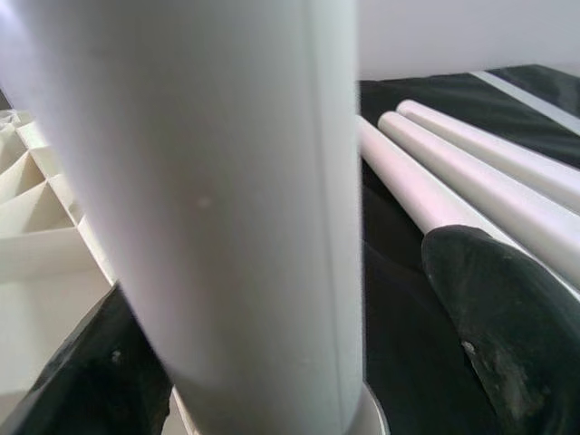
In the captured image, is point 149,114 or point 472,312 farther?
point 472,312

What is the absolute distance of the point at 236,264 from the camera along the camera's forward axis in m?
0.051

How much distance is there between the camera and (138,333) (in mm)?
63

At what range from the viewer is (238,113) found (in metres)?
0.042

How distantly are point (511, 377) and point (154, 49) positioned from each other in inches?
3.03

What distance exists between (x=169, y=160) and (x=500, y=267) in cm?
6.3

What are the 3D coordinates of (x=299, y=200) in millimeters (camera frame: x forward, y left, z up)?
(52, -1, 1)

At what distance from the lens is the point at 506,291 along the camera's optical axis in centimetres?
6.7

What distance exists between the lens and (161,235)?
4.9 centimetres

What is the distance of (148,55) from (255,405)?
0.181 ft

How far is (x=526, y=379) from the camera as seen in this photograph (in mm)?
61

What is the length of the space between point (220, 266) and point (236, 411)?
0.029 m

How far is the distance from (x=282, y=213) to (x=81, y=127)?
0.027 m

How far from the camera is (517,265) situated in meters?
0.067

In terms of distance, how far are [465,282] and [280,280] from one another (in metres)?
0.047

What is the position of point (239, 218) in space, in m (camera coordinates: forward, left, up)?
(0.048, 0.007, -0.001)

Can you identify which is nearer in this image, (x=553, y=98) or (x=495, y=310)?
(x=495, y=310)

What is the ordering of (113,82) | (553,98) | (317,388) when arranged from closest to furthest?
(113,82), (317,388), (553,98)

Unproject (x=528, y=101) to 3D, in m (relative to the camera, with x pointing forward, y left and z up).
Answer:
(0.438, -0.290, 0.132)

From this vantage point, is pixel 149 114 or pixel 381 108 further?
pixel 381 108

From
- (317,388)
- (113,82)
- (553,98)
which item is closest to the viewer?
(113,82)

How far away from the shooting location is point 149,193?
0.046m

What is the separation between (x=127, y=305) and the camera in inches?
2.54
